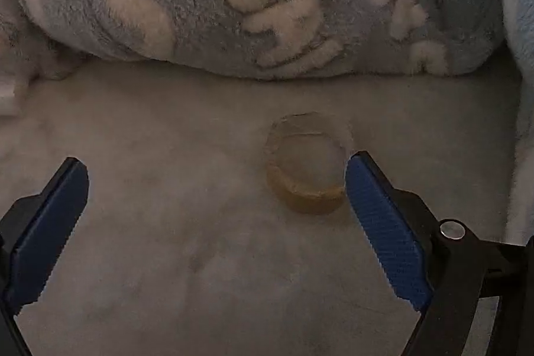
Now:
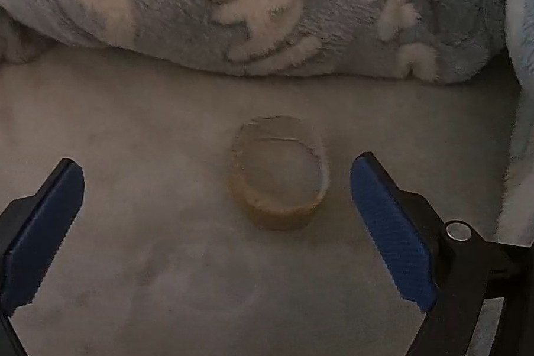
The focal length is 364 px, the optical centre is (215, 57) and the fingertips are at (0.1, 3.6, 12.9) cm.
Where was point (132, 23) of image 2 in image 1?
[170, 36]
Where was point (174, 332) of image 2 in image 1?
[225, 313]
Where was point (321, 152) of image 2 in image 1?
[346, 144]
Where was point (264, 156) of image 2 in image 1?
[296, 150]
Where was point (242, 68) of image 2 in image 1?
[271, 72]
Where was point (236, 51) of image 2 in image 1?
[265, 57]
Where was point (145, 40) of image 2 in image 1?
[182, 51]
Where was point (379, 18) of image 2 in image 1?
[391, 20]
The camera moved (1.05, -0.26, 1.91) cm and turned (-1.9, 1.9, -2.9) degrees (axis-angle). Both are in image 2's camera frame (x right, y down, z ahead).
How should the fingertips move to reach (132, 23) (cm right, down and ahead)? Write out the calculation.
Same point in image 1: (170, 36)
Lens distortion: small
With the camera's turn undone = (170, 36) rotated by (1.9, -1.9, 2.9) degrees = (159, 21)
Disparity in x = 159 - 132 = 27 px
Pixels from centre = 159 - 215 = -56 px
Depth = (focal length * move right - pixels from centre * move ahead) / disparity = (364 * 1.05 - (-56) * 1.91) / 27 = (382.2 - (-106.96)) / 27 = 489.16 / 27 = 18.1 cm
Right of the camera = (x - centre x) * depth / focal length = (132 - 215) * 18.1 / 364 = -4.1 cm
Down from the camera = (y - centre y) * depth / focal length = (23 - 57) * 18.1 / 364 = -1.7 cm
Offset = (right, down, depth) - fingertips = (-4.1, -1.7, 18.1) - (0.1, 3.6, 12.9) = (-4.2, -5.3, 5.2) cm
Between the fingers? no
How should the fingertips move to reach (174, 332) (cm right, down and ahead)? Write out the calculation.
Same point in image 1: (225, 313)
Lens distortion: too large to triangulate
Depth: about 11.3 cm
Right of the camera: about -1.6 cm
Down from the camera: about 10.9 cm
Offset = (right, down, depth) - fingertips = (-1.6, 10.9, 11.3) - (0.1, 3.6, 12.9) = (-1.7, 7.3, -1.6) cm
Between the fingers? no
